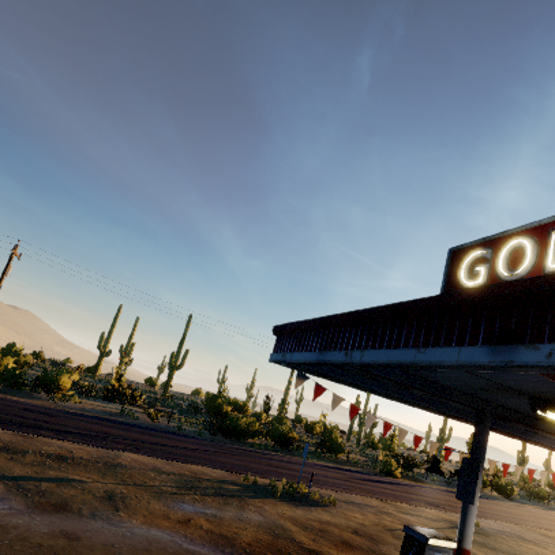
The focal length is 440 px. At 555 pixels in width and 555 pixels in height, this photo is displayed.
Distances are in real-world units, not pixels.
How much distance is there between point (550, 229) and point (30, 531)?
9.90 metres

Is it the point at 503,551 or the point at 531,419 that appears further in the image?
the point at 503,551

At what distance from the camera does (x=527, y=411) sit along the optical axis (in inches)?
315

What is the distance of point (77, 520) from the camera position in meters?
8.59

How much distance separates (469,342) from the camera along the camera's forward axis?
4286mm

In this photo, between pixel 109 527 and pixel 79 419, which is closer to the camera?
pixel 109 527

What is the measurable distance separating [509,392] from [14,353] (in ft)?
132

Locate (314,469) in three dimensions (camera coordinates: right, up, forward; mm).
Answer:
(2079, -10574, 22977)

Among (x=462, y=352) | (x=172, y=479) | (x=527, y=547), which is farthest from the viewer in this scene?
(x=527, y=547)

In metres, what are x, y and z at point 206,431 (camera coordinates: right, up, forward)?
(-4.53, -10.22, 28.31)

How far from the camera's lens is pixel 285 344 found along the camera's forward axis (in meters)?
8.84

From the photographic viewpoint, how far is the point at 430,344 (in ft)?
15.8

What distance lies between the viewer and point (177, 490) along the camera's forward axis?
1237cm

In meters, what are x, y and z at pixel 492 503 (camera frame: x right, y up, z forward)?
(14.94, -15.71, 28.02)

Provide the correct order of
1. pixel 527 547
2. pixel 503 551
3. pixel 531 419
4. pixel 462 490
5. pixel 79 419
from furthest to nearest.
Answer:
pixel 79 419 → pixel 527 547 → pixel 503 551 → pixel 531 419 → pixel 462 490

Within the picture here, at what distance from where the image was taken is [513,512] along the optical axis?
2607 centimetres

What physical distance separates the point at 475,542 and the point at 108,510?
13.3 metres

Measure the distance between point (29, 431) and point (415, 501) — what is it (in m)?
17.2

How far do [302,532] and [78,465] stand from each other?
6.51 m

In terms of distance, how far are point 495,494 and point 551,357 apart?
41.6 m

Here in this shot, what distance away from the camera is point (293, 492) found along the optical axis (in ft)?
48.6

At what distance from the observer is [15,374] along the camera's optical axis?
2503cm

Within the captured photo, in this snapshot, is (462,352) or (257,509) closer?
(462,352)
